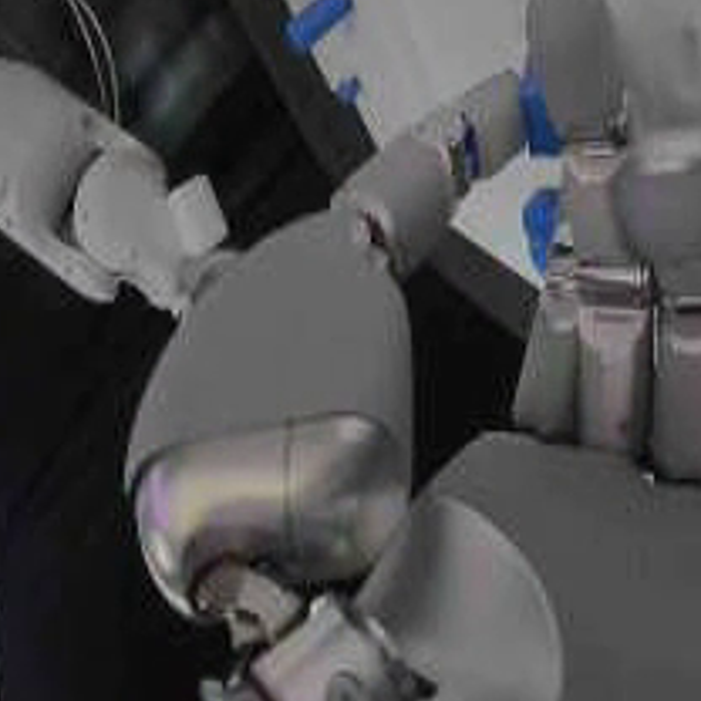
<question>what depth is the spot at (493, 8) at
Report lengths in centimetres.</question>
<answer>13.5 centimeters.</answer>
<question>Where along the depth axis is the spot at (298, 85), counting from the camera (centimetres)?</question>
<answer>52.5 centimeters.</answer>
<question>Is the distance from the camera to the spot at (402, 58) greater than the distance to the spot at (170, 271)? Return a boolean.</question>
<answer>False</answer>
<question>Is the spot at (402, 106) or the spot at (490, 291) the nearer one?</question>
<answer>The spot at (402, 106).</answer>
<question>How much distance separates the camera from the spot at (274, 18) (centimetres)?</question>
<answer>43.0 centimeters.</answer>
